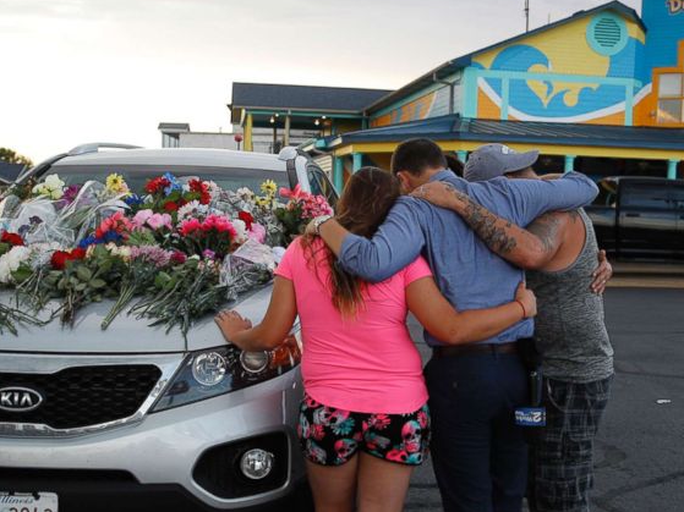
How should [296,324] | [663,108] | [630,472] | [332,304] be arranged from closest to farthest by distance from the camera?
[332,304]
[296,324]
[630,472]
[663,108]

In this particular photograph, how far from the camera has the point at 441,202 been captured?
2.90m

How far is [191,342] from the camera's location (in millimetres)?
3171

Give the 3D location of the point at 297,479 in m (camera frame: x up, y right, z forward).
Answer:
(-0.76, -0.15, 3.19)

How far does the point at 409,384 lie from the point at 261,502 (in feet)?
2.16

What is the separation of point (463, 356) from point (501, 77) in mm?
23075

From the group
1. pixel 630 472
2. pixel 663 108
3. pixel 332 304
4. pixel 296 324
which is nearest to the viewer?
pixel 332 304

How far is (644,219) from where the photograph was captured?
718 inches

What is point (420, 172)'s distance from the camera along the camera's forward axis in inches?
124

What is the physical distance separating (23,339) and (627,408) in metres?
4.90

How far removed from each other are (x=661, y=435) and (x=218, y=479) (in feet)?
12.9

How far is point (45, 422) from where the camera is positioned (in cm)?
304

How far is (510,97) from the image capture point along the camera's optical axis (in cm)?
2523

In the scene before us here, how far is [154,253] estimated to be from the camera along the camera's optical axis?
3.68m

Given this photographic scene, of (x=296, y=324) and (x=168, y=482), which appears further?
(x=296, y=324)

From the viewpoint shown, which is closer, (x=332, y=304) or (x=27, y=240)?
(x=332, y=304)

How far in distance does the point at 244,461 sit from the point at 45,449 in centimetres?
62

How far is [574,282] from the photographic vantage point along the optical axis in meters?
3.26

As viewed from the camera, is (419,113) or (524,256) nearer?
(524,256)

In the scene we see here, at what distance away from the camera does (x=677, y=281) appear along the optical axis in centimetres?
1773

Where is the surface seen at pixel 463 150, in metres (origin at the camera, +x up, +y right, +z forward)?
(2.46, 2.84, 22.30)

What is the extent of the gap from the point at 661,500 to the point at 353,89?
126 feet

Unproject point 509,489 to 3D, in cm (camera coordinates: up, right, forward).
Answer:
(-76, 55, 307)
